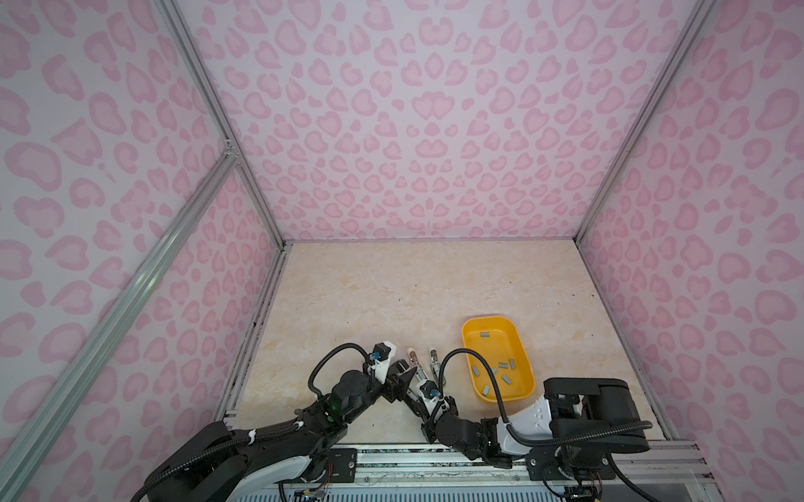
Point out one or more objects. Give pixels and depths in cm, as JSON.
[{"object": "yellow plastic tray", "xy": [498, 339], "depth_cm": 96.2}]
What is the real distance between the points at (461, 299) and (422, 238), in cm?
32.8
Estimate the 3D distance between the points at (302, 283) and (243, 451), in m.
0.70
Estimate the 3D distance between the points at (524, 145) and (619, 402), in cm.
77.5
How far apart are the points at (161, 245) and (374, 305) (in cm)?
58.3
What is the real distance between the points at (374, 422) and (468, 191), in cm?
79.1
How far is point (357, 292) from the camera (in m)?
1.08
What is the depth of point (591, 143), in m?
0.97
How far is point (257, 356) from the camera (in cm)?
94.5
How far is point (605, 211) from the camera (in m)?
1.12
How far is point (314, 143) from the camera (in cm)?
96.4
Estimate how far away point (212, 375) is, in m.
0.87
